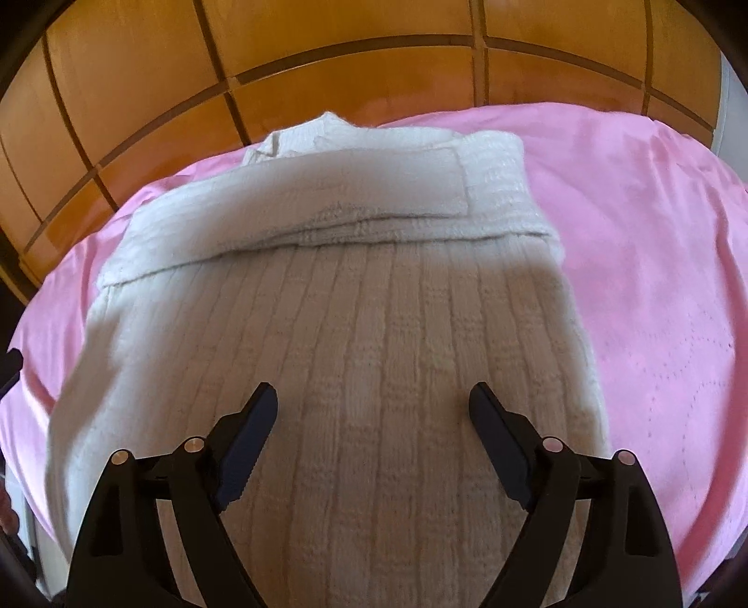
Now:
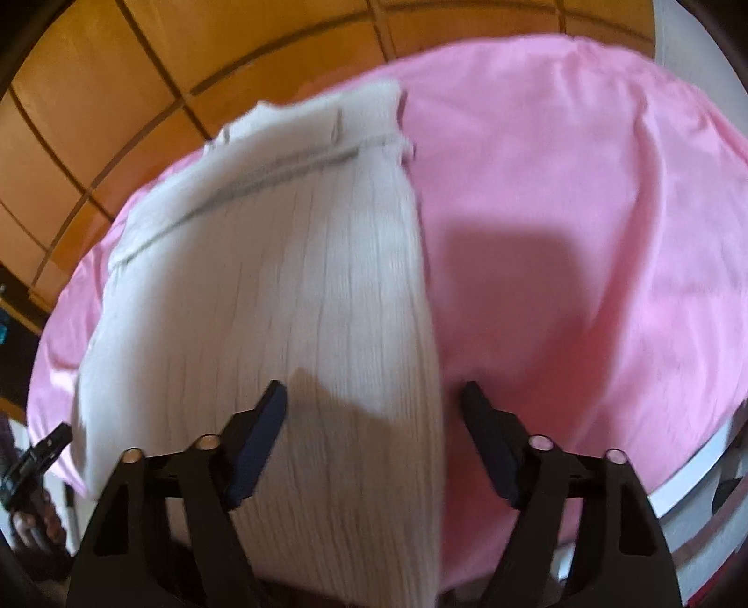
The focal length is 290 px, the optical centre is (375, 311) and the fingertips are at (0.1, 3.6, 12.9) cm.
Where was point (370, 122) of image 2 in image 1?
[512, 197]
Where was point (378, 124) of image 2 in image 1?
[524, 204]
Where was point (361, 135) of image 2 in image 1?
[506, 215]
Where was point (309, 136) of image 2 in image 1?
[425, 188]
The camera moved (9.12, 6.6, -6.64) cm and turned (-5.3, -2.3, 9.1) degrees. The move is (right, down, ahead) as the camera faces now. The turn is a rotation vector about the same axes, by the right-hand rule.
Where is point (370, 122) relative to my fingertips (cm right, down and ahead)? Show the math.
Same point in image 1: (512, 197)
Lens distortion: too large to triangulate
Depth ≈ 23.1 cm
Right of the camera ≈ -0.4 cm
Down from the camera ≈ -17.9 cm
Offset = (right, down, depth) - fingertips = (-0.4, -17.9, 23.1) - (0.1, 3.6, 12.9) = (-0.5, -21.5, 10.2) cm
Between the fingers? no
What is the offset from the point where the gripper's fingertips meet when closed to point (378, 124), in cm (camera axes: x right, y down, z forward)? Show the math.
Same point in image 1: (524, 204)
Lens distortion: too large to triangulate
Depth ≈ 22.8 cm
Right of the camera ≈ 0.3 cm
Down from the camera ≈ -17.4 cm
Offset = (right, down, depth) - fingertips = (0.3, -17.4, 22.8) - (0.1, 3.6, 12.9) = (0.2, -21.0, 9.9) cm
Between the fingers? no
